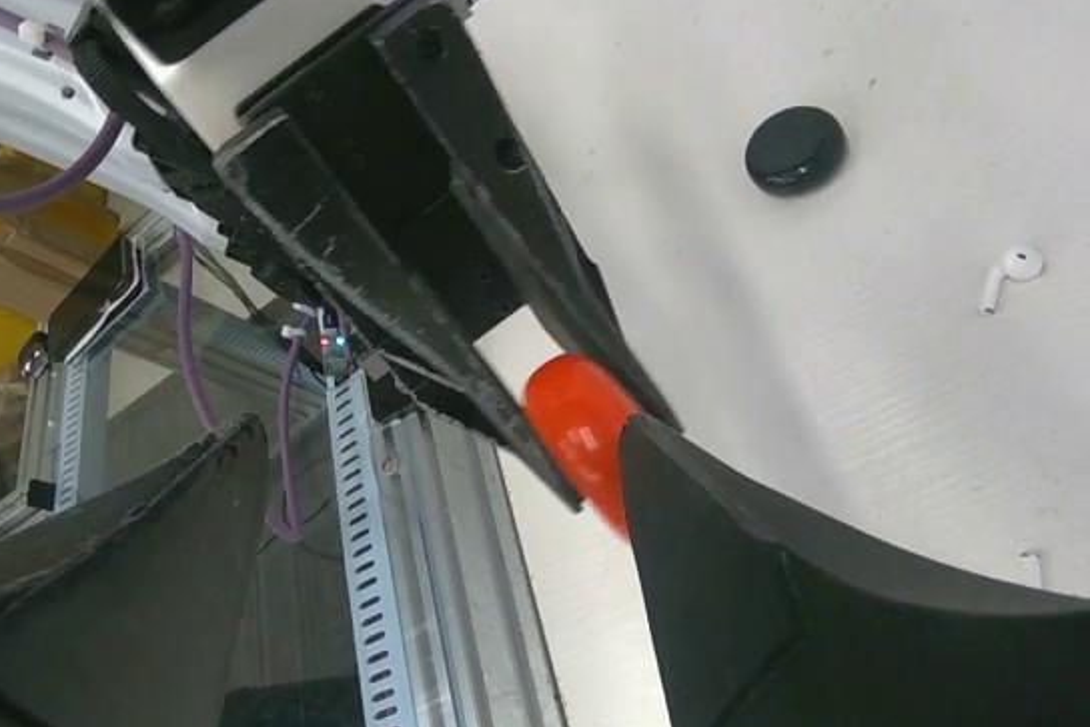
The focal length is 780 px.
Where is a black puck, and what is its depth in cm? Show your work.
Pixel: (798, 145)
Edge pixels: (795, 107), (795, 193)
Size in the image = 193 - 107 = 86 px
True size ~ 4.6 cm
Depth = focal length * true size / size in the image = 780 * 4.6 / 86 = 41.7 cm
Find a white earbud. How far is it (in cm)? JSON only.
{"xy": [1020, 265], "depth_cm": 32.7}
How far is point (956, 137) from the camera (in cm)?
36.9
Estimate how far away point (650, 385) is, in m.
0.19
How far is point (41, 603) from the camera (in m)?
0.07
